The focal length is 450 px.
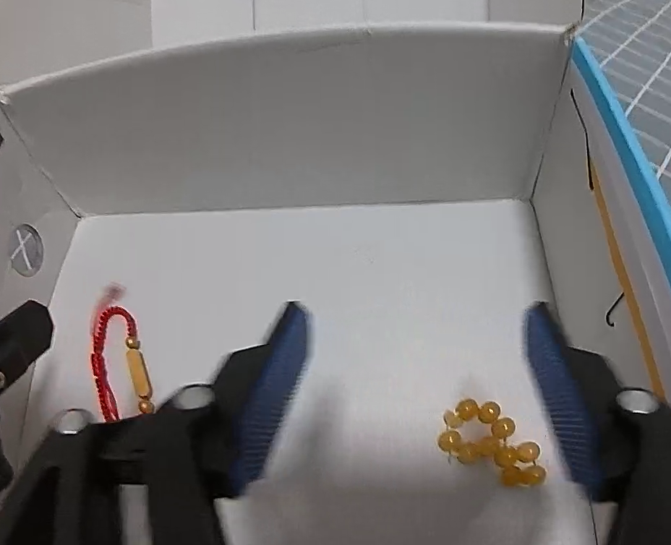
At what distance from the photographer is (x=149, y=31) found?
384 mm

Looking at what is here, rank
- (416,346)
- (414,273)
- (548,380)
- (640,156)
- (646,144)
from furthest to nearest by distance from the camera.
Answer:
1. (646,144)
2. (414,273)
3. (416,346)
4. (640,156)
5. (548,380)

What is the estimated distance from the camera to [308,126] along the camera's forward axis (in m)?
0.22

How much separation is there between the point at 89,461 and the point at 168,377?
6.84 inches

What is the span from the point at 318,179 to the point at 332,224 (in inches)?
1.16

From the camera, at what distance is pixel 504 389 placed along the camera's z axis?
0.20 meters

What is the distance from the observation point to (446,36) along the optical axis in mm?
166

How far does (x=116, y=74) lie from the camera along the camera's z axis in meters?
0.19

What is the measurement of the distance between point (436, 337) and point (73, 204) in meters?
0.27

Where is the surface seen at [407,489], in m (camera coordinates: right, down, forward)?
(0.028, 0.101, 0.186)

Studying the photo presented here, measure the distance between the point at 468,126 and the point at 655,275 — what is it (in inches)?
5.08

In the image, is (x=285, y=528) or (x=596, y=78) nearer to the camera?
(x=596, y=78)

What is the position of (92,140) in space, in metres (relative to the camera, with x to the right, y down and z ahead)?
(-0.152, -0.072, 0.235)

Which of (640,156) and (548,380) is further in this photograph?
(640,156)

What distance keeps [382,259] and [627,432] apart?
0.19 meters

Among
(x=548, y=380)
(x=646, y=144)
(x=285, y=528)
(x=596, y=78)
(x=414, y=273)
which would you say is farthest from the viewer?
(x=646, y=144)

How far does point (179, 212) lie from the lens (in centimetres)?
28.9

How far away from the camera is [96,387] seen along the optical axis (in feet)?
0.75

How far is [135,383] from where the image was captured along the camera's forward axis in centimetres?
22.5

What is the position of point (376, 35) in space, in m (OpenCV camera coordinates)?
(0.015, -0.100, 0.169)

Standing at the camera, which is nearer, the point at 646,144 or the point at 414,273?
the point at 414,273

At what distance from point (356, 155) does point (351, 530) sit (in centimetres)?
19.0

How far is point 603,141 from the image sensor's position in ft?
0.45
